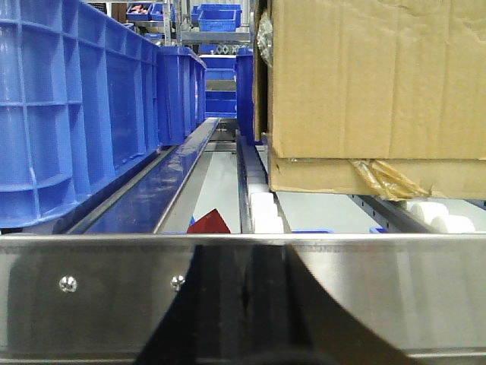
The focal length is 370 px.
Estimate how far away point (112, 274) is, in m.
0.20
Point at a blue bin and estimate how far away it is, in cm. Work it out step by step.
Location: (176, 66)
Opposite edges: (180, 46), (180, 143)
Size in the image = 143 - 46 = 97 px
Real size ≈ 16.5 cm
Depth = focal length · real size / size in the image = 370 · 16.5 / 97 = 62.9 cm
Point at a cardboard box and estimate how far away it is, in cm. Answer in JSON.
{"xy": [380, 79], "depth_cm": 31.3}
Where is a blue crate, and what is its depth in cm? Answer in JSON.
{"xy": [77, 115], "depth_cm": 30.3}
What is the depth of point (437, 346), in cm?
21.2
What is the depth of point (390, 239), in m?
0.21
